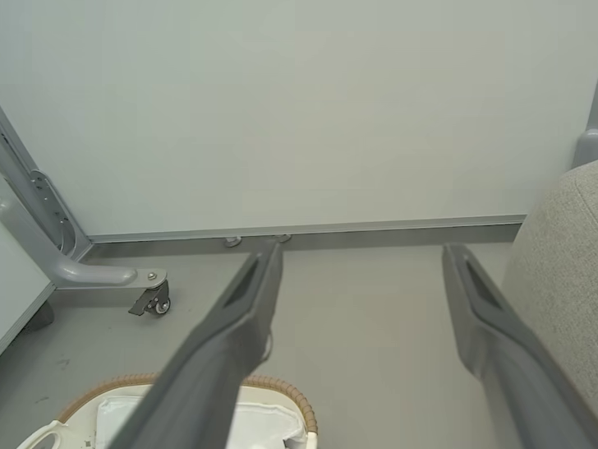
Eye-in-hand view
1. How do the surface at column 27, row 310 and the surface at column 587, row 7 compare, which is closer to the camera?
the surface at column 587, row 7
2. How do the surface at column 523, row 6 and the surface at column 480, row 343 compare, which is closer to the camera?
the surface at column 480, row 343
3. Where along the depth axis is the surface at column 363, row 253, counting from the camera?
about 31.6 in
4. At what distance from the camera does the surface at column 2, row 90 appear?
about 28.2 in
